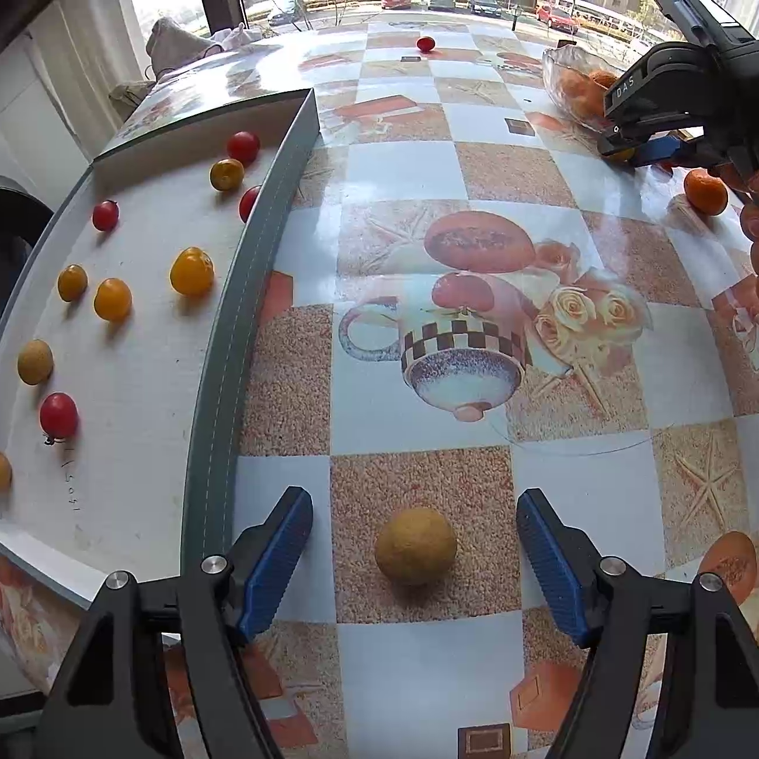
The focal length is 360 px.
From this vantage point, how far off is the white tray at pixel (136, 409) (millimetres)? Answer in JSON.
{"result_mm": 127}

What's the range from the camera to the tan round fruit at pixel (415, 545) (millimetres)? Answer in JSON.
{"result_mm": 98}

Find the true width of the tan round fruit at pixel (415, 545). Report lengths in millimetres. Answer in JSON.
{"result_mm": 25}

